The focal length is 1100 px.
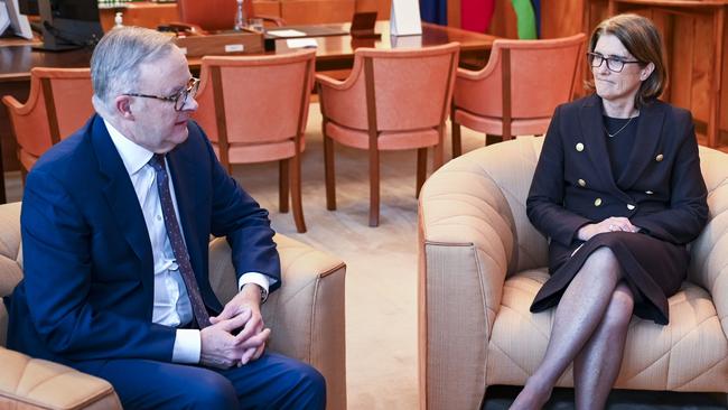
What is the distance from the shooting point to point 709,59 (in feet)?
23.0

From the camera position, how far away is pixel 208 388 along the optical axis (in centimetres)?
233

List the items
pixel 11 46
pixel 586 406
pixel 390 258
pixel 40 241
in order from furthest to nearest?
1. pixel 11 46
2. pixel 390 258
3. pixel 586 406
4. pixel 40 241

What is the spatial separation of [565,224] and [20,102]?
317 cm

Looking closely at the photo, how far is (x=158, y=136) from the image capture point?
2436mm

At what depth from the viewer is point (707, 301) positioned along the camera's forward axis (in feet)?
9.95

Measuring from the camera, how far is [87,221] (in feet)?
7.79

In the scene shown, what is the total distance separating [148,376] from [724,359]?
4.92 feet

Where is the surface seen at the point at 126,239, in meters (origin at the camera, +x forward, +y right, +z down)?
(2.43, -0.53, 0.08)

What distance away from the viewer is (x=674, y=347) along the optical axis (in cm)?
288

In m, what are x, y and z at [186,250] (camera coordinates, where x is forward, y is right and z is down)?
(2.58, -0.42, 0.11)

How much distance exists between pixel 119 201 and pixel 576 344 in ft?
3.98

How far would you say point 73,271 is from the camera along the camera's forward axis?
7.63ft

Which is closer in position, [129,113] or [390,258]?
[129,113]

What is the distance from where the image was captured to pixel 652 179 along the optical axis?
3.22 m

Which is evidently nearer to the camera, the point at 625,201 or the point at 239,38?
the point at 625,201

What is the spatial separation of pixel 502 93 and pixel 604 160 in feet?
7.36

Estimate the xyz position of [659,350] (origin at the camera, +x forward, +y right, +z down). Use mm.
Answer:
(2893, 777, 382)

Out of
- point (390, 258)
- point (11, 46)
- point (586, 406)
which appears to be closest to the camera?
point (586, 406)

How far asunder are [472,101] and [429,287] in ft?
9.26

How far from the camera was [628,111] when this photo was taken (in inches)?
129

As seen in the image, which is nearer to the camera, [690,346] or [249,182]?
[690,346]

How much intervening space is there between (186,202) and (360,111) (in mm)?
2748
